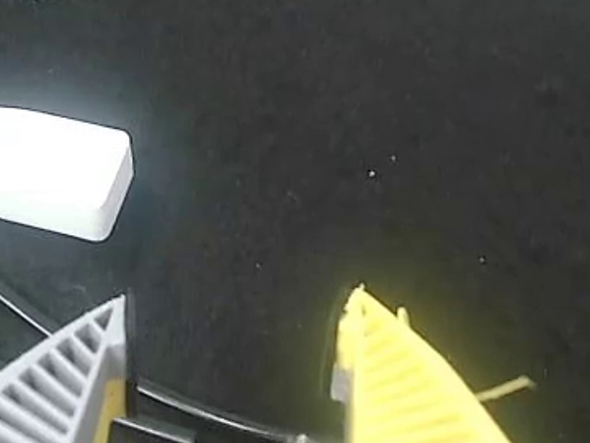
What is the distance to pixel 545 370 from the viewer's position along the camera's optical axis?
225 mm

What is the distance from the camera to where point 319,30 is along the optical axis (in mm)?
286

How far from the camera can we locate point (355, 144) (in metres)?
0.258

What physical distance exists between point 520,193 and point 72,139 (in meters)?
0.148

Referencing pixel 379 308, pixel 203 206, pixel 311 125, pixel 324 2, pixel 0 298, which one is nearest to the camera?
pixel 379 308

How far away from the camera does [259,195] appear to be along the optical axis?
0.239 meters

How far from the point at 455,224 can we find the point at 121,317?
150 millimetres

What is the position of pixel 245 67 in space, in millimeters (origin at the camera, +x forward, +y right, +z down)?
(268, -18, -56)

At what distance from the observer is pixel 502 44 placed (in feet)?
0.982

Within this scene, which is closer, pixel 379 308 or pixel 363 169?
pixel 379 308

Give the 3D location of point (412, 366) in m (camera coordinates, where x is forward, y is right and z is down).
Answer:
(0.099, 0.015, 0.019)

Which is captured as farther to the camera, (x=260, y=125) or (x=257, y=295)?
(x=260, y=125)

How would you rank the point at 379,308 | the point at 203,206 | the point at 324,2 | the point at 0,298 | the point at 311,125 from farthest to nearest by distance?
the point at 324,2, the point at 311,125, the point at 203,206, the point at 0,298, the point at 379,308

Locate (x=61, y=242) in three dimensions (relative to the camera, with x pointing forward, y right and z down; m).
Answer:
(0.214, -0.069, 0.006)

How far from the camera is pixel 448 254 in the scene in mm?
241

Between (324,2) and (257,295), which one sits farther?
(324,2)

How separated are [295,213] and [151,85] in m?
0.069

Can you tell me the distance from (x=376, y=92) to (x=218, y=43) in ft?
0.199

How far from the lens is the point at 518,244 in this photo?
24.8 centimetres

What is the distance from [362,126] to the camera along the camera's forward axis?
0.863 ft

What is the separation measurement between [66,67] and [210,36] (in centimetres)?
5.5

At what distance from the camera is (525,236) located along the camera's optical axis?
0.250 metres
